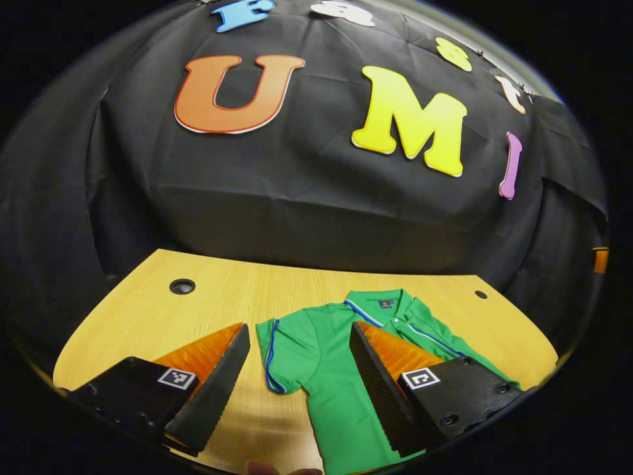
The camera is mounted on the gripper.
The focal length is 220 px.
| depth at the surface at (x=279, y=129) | 38.8 centimeters |
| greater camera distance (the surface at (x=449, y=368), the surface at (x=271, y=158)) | the surface at (x=271, y=158) |
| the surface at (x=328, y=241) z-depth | 50.2 centimeters |
